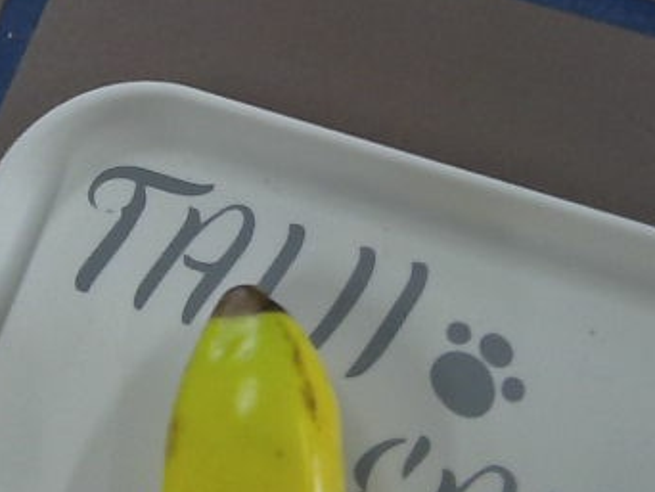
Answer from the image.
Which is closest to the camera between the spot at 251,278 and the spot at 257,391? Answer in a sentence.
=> Looking at the spot at 251,278 and the spot at 257,391, what sits nearer the lens is the spot at 257,391.
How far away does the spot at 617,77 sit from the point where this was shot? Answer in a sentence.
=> From where the picture was taken, the spot at 617,77 is about 21.2 centimeters away.
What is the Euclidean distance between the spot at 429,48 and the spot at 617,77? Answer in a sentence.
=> A string stretched from the spot at 429,48 to the spot at 617,77 would measure 4.5 centimeters.
